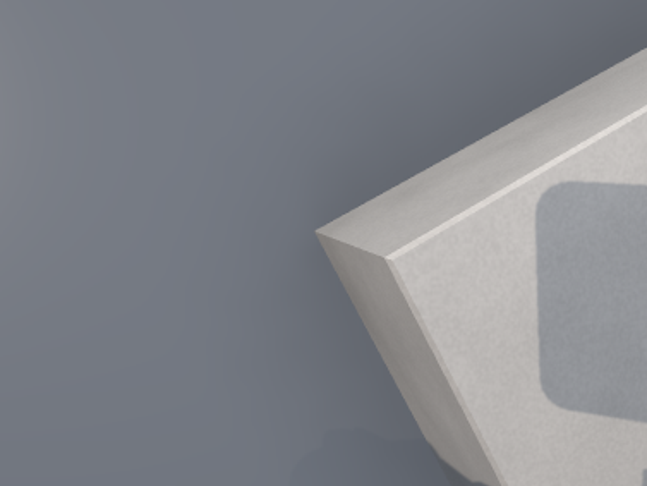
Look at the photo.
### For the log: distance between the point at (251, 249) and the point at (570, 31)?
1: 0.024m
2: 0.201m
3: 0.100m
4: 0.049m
3

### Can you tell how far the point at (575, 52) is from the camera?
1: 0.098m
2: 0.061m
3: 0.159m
3

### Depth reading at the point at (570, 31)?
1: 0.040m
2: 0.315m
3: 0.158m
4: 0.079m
3

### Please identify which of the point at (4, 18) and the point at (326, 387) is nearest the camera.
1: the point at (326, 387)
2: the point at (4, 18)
2

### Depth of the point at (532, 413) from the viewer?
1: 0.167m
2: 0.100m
2

